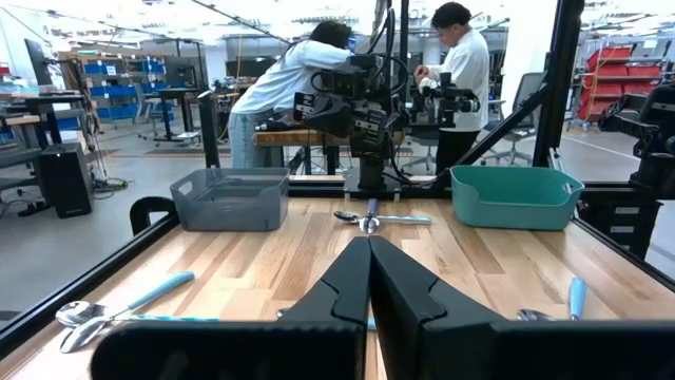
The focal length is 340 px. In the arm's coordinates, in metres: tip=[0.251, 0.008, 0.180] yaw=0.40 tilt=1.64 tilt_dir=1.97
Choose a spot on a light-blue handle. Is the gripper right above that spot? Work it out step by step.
Light-blue handle: at (181, 278)
Going straight down, the gripper lands: below the image
Offset right in the image ≈ -0.225 m
Offset up in the image ≈ 0.303 m
Image right, in the arm's axes = (cos(yaw), sin(yaw)) = (cos(0.40), sin(0.40)) = (0.921, 0.389)
Image up, in the arm's axes = (-sin(yaw), cos(yaw)) = (-0.389, 0.921)
Move = offset right · image right + offset up · image up = -0.225 · (0.921, 0.389) + 0.303 · (-0.389, 0.921) = (-0.325, 0.192) m
Goal = tip + move = (0.251, 0.008) + (-0.325, 0.192) = (-0.074, 0.200) m
Distance to move = √((-0.325)² + 0.192²) = 0.377 m
Lined up (within 0.02 m)? 0.377 ≥ 0.02, so no
